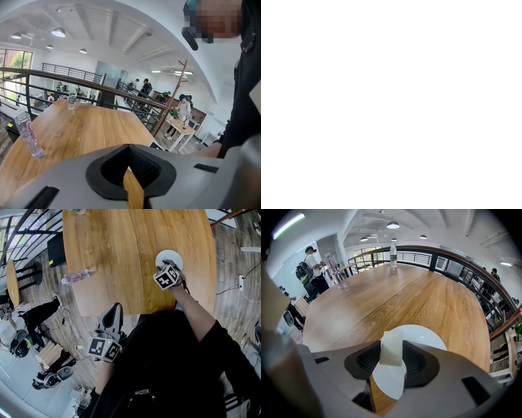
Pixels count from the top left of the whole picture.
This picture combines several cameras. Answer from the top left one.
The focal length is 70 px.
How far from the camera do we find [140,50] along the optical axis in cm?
420.5

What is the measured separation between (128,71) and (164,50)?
11.159 feet

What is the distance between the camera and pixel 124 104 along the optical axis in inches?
135.51

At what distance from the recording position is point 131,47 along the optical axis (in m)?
4.194

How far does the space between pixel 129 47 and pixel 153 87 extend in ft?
11.903

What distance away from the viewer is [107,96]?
5195mm

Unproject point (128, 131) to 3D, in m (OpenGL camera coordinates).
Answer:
(-0.019, -0.236, -0.616)

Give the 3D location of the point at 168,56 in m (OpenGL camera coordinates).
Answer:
(2.032, 2.572, -3.370)

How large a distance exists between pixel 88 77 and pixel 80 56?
1633 millimetres

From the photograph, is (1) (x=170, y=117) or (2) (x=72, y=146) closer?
(2) (x=72, y=146)

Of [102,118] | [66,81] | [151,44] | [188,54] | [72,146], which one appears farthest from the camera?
[151,44]

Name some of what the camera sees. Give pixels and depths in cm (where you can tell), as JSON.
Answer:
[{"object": "railing", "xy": [61, 77], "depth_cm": 68.3}, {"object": "bottle", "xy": [28, 135]}]

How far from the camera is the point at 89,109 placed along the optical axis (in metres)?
0.699

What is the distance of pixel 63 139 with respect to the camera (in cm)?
29.9

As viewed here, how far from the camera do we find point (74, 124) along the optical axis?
0.438m

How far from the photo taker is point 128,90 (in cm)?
387.6

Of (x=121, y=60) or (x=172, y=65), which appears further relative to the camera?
(x=121, y=60)

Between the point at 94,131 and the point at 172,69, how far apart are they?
5.174 metres
